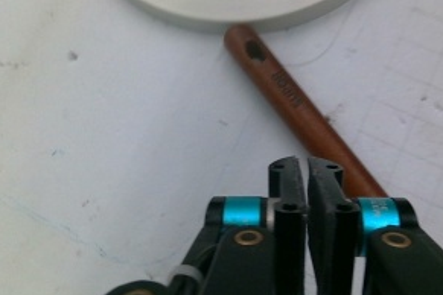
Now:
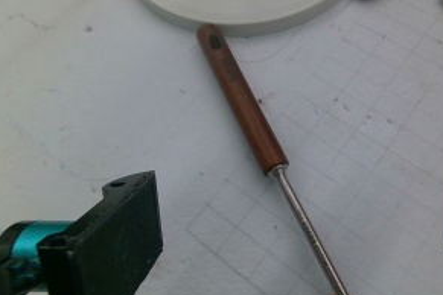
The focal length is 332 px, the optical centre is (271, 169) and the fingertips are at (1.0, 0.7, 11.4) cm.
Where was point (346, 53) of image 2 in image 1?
[422, 29]
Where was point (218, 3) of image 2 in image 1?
out of view
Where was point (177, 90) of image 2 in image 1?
[216, 122]
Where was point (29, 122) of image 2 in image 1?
[40, 202]
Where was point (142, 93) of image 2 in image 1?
[172, 135]
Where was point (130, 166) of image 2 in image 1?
[186, 238]
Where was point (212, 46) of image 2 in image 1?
[251, 56]
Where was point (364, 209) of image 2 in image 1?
out of view
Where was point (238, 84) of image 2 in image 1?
[304, 107]
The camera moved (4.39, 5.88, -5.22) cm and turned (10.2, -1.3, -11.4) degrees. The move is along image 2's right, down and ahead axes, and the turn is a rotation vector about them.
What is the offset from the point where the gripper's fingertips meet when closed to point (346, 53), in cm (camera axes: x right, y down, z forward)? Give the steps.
Same point in image 1: (422, 29)
Lens distortion: small
With the camera's turn undone = (422, 29) rotated by (-10.2, 1.3, 11.4) degrees = (442, 124)
Shift in x = 442 - 346 = 96 px
Pixels from centre = 442 - 271 = 171 px
Depth = (focal length × move right - pixels from centre × move ahead) / shift = (332 × 4.39 - 171 × (-5.22)) / 96 = (1457.48 - (-892.62)) / 96 = 2350.1 / 96 = 24.5 cm
Right of the camera = (x - centre x) × depth / focal length = (346 - 271) × 24.5 / 332 = 5.5 cm
Down from the camera = (y - centre y) × depth / focal length = (53 - 169) × 24.5 / 332 = -8.6 cm
From the fingertips = (right, down, depth) - fingertips = (5.5, -8.6, 24.5) - (1.0, 0.7, 11.4) = (4.5, -9.3, 13.1) cm
Between the fingers? no
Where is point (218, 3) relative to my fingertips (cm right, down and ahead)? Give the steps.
Same point in image 1: out of view, so can't triangulate
Depth ≈ 24.9 cm
Right of the camera ≈ -4.0 cm
Down from the camera ≈ -12.6 cm
From the fingertips = (right, down, depth) - fingertips = (-4.0, -12.6, 24.9) - (1.0, 0.7, 11.4) = (-5.0, -13.3, 13.5) cm
Between the fingers? no
